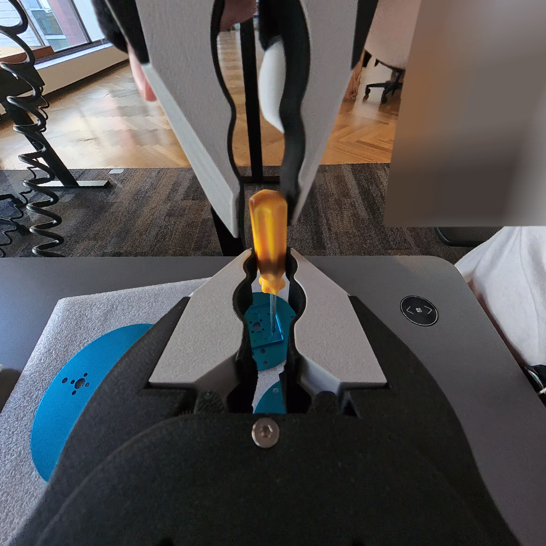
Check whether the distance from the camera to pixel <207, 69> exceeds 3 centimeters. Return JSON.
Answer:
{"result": true}
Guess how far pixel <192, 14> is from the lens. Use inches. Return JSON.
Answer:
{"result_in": 2.5}
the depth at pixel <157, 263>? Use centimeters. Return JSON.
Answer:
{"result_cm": 28.3}
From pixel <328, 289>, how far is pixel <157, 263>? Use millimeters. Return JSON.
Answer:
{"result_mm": 249}
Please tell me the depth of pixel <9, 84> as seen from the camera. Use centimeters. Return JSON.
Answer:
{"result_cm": 105.0}
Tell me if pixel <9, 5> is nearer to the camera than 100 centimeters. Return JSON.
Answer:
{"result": false}
